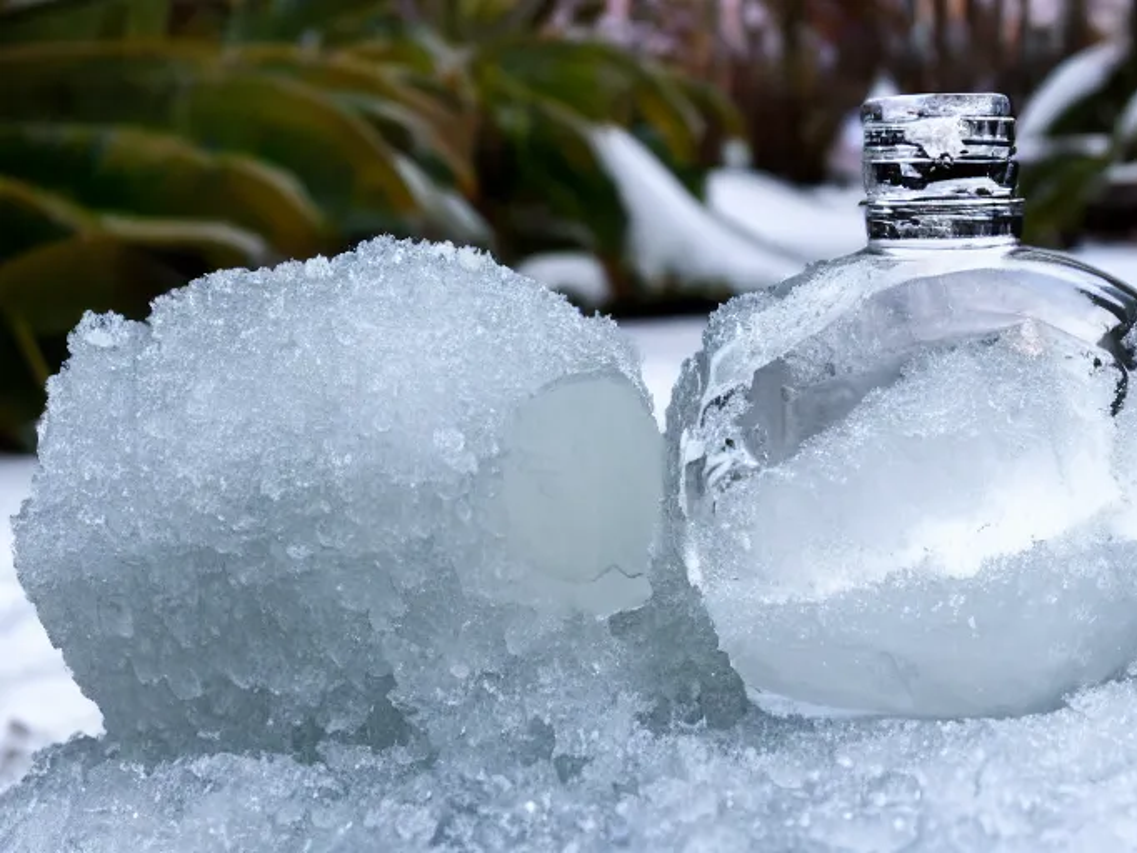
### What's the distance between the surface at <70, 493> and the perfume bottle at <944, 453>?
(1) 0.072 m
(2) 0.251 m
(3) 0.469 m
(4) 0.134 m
4

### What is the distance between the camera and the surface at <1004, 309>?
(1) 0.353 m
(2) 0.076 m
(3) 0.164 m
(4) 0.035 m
1

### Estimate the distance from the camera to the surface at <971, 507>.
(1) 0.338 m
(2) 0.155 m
1

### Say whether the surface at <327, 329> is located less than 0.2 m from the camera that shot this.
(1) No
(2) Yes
1

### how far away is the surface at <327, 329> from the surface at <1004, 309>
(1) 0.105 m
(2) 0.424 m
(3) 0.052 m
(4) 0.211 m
1

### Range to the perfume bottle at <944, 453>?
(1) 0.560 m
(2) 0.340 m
2

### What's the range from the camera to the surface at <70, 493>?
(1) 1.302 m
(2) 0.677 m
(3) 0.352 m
3

